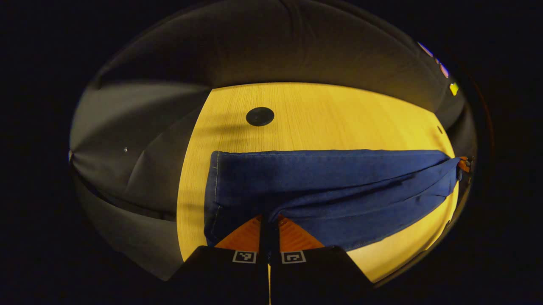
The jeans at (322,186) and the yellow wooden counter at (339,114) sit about 16.6cm from each other.
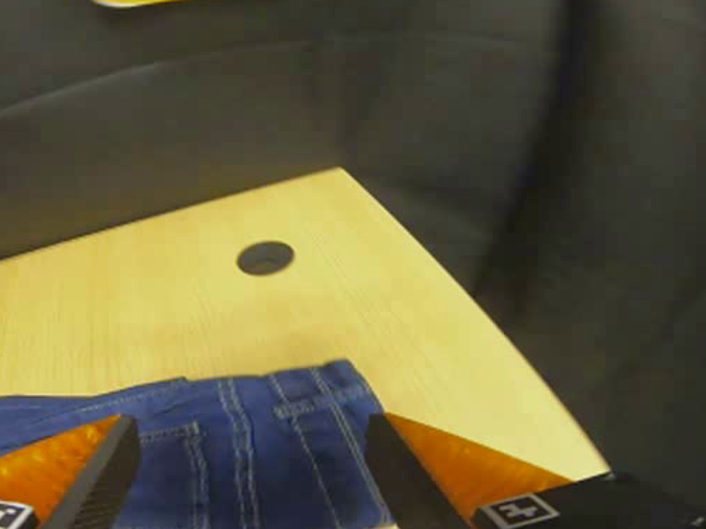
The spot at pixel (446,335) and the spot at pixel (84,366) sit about 29.4cm from each other.
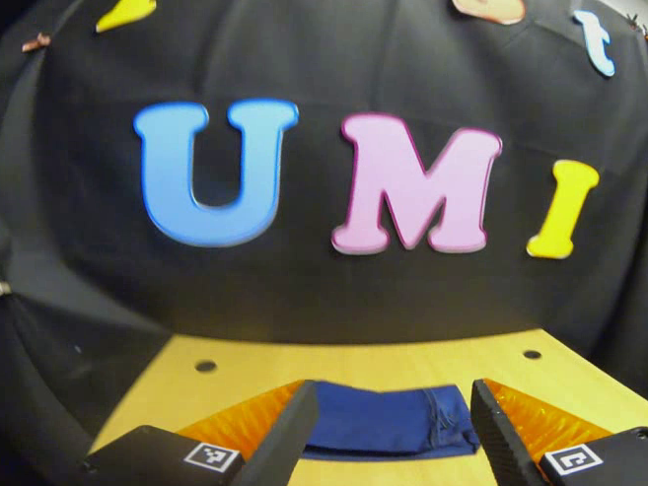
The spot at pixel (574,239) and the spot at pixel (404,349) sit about 59.6cm from each other.
